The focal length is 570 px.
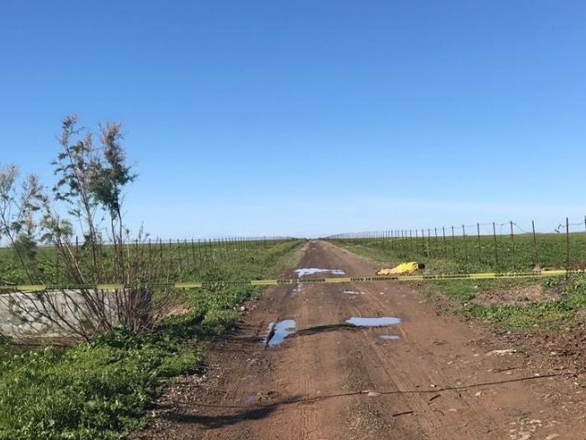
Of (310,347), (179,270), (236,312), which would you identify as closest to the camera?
(310,347)

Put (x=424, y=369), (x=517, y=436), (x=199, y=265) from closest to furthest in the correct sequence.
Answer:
(x=517, y=436)
(x=424, y=369)
(x=199, y=265)

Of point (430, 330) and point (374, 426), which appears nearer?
point (374, 426)

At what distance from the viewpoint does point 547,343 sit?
9256 mm

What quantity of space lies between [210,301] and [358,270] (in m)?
17.3

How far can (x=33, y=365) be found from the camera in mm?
8965

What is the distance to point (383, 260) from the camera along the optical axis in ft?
135

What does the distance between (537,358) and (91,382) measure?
621cm

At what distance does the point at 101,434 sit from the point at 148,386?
77.8 inches

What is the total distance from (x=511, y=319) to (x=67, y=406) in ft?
28.8

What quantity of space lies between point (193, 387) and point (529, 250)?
4310 cm

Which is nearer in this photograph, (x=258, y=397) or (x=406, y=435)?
(x=406, y=435)

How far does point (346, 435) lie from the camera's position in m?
5.64

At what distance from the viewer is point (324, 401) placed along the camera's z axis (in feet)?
22.6

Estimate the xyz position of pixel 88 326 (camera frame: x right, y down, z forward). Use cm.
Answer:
(-410, 213, 1149)

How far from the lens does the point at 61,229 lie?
11.5 metres

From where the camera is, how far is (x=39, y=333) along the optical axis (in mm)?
11887

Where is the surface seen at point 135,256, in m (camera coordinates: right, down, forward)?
(-3.26, 0.75, 11.89)

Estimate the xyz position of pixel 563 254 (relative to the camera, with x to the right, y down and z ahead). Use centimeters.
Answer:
(1783, 228, 3786)

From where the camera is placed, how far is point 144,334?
1114cm

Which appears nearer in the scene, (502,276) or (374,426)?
(374,426)

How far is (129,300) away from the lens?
11388mm

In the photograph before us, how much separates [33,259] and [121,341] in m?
2.91
